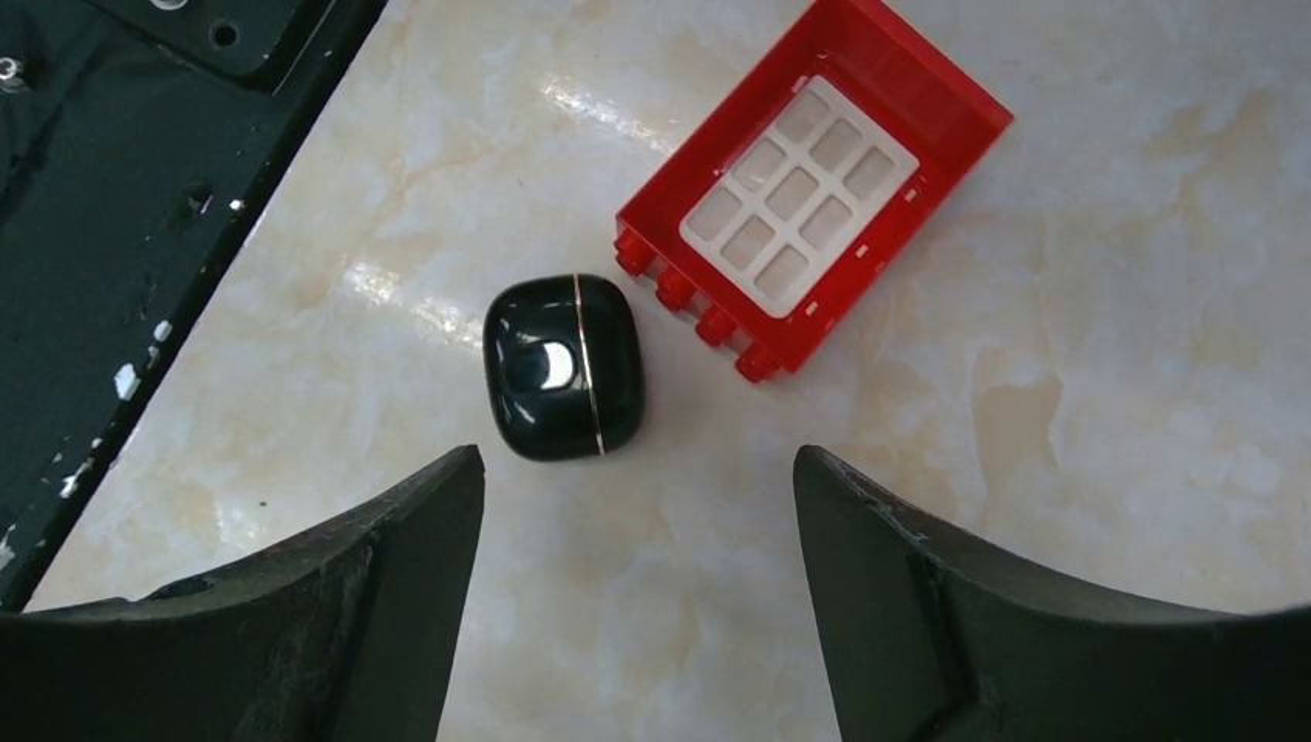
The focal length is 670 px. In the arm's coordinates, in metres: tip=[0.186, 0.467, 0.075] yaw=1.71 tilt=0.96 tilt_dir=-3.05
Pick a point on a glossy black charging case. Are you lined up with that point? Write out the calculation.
Glossy black charging case: pixel (560, 367)
Where the gripper would land, going straight down: (629, 458)
Error right in the picture ≈ -0.020 m
Error up in the picture ≈ 0.026 m
Picture right, in the arm's axes = (cos(yaw), sin(yaw)) = (cos(1.71), sin(1.71)) = (-0.139, 0.990)
Picture up, in the arm's axes = (-sin(yaw), cos(yaw)) = (-0.990, -0.139)
Move = error right · picture right + error up · picture up = -0.020 · (-0.139, 0.990) + 0.026 · (-0.990, -0.139) = (-0.023, -0.023) m
Goal = tip + move = (0.186, 0.467) + (-0.023, -0.023) = (0.163, 0.444) m
Length of the move = √((-0.023)² + (-0.023)²) = 0.033 m
Lined up (within 0.02 m)? 0.033 ≥ 0.02, so no
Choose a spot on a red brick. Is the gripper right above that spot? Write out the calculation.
Red brick: pixel (812, 184)
Where the gripper would land, going straight down: (629, 458)
Error right in the picture ≈ 0.058 m
Error up in the picture ≈ 0.087 m
Picture right, in the arm's axes = (cos(yaw), sin(yaw)) = (cos(1.71), sin(1.71)) = (-0.139, 0.990)
Picture up, in the arm's axes = (-sin(yaw), cos(yaw)) = (-0.990, -0.139)
Move = error right · picture right + error up · picture up = 0.058 · (-0.139, 0.990) + 0.087 · (-0.990, -0.139) = (-0.094, 0.045) m
Goal = tip + move = (0.186, 0.467) + (-0.094, 0.045) = (0.092, 0.512) m
Length of the move = √((-0.094)² + 0.045²) = 0.104 m
Lined up (within 0.02 m)? 0.104 ≥ 0.02, so no
